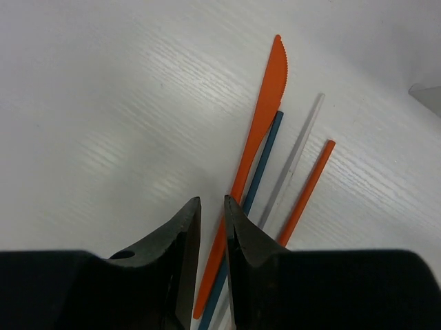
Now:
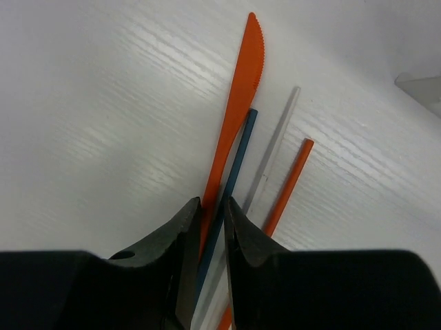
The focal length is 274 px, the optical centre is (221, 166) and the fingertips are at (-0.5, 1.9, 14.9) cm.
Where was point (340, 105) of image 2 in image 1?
[359, 110]
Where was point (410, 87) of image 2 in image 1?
[422, 96]
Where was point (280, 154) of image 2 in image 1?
[304, 153]
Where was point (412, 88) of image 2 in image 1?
[424, 97]
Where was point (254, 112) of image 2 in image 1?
[280, 113]
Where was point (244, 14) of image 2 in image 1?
[271, 36]
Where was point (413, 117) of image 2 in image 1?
[425, 123]
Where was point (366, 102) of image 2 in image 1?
[383, 109]
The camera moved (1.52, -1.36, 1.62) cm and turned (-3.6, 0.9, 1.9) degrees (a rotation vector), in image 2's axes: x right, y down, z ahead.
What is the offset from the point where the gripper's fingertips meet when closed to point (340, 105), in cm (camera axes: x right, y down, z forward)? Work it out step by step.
In image 1: (359, 110)
Lens distortion: small
With the camera's turn undone = (359, 110) rotated by (3.6, -0.9, -1.9) degrees = (354, 88)
Disparity in y = 88 − 105 = -17 px
Pixels from centre = 88 − 166 = -78 px
Depth = (focal length × move down − pixels from centre × move ahead) ÷ disparity = (274 × (-1.36) − (-78) × 1.62) ÷ (-17) = (-372.64 − (-126.36)) ÷ (-17) = -246.28 ÷ (-17) = 14.5 cm
Right of the camera = (x − centre x) × depth ÷ focal length = (340 − 221) × 14.5 ÷ 274 = 6.3 cm
Down from the camera = (y − centre y) × depth ÷ focal length = (105 − 166) × 14.5 ÷ 274 = -3.2 cm
Offset = (right, down, depth) − fingertips = (6.3, -3.2, 14.5) − (-0.5, 1.9, 14.9) = (6.8, -5.1, -0.4) cm
Between the fingers? no
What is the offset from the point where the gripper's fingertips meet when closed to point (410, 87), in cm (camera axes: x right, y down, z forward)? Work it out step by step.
In image 1: (422, 96)
Lens distortion: too large to triangulate
Depth ≈ 13.5 cm
Right of the camera ≈ 9.5 cm
Down from the camera ≈ -4.0 cm
Offset = (right, down, depth) − fingertips = (9.5, -4.0, 13.5) − (-0.5, 1.9, 14.9) = (10.0, -5.9, -1.4) cm
Between the fingers? no
